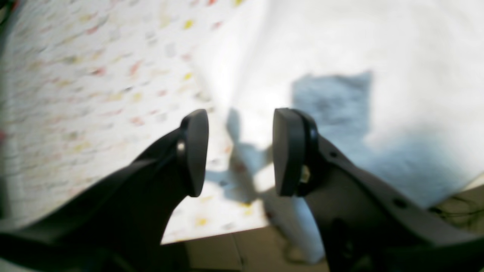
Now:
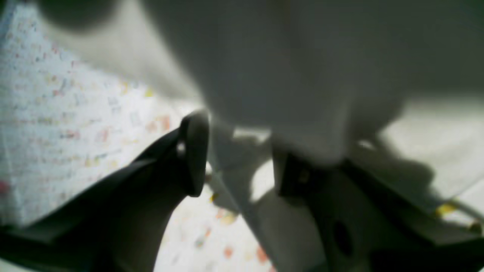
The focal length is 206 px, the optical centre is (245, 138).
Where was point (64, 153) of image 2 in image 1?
[83, 94]
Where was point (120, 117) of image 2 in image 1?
[151, 53]
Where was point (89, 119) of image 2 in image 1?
[118, 58]
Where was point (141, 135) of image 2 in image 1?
[172, 69]
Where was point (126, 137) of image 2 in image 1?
[156, 72]
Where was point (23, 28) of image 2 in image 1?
out of view
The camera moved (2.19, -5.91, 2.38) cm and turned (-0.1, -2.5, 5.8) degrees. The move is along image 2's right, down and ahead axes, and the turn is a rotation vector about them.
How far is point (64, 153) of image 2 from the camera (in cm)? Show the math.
Same point in image 1: (83, 94)
Lens distortion: small
Corrected for the turn = (83, 94) rotated by (0.1, 2.5, -5.8) degrees = (94, 111)
Shift in y = 111 - 153 = -42 px
Pixels from centre = 111 - 138 = -27 px
Depth = (focal length * move down - pixels from centre * move ahead) / shift = (206 * (-5.91) - (-27) * 2.38) / (-42) = (-1217.46 - (-64.26)) / (-42) = -1153.2 / (-42) = 27.5 cm
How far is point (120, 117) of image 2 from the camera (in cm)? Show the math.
Same point in image 1: (151, 53)
Lens distortion: small
Corrected for the turn = (151, 53) rotated by (0.1, 2.5, -5.8) degrees = (154, 64)
Shift in y = 64 - 117 = -53 px
Pixels from centre = 64 - 138 = -74 px
Depth = (focal length * move down - pixels from centre * move ahead) / shift = (206 * (-5.91) - (-74) * 2.38) / (-53) = (-1217.46 - (-176.12)) / (-53) = -1041.34 / (-53) = 19.6 cm
